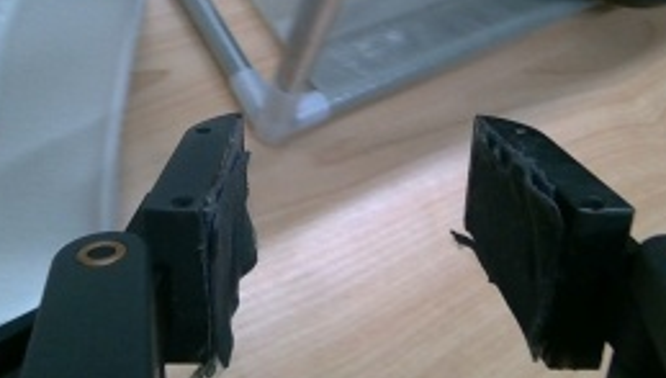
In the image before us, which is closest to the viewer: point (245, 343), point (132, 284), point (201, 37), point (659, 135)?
point (132, 284)

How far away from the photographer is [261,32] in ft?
0.707

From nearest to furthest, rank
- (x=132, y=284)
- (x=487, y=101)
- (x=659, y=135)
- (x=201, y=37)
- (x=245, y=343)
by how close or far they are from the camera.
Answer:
(x=132, y=284) < (x=245, y=343) < (x=201, y=37) < (x=487, y=101) < (x=659, y=135)

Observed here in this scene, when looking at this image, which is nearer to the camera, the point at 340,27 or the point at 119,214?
the point at 119,214

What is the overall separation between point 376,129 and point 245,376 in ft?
0.336

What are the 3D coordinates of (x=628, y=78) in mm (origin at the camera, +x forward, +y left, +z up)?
(277, -144, 54)

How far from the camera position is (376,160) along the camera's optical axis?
0.695 ft

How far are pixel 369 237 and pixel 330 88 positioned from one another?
0.058 metres

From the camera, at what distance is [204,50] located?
20.5 centimetres

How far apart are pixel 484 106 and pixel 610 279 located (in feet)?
0.562

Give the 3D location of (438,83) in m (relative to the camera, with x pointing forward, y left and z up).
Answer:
(0.237, -0.044, 0.045)

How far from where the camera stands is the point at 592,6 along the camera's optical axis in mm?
291

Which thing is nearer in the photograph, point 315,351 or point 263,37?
point 315,351

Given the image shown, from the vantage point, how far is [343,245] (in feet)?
0.636

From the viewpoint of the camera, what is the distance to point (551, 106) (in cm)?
25.2

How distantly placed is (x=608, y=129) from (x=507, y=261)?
0.194 metres

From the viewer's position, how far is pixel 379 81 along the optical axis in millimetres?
220

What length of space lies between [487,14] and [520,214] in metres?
0.192

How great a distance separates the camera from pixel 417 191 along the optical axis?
212 millimetres

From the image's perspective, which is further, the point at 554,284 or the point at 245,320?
the point at 245,320

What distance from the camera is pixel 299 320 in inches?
7.05

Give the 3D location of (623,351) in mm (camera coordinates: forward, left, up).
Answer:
(77, -38, -21)

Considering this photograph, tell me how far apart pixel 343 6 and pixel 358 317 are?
0.128m
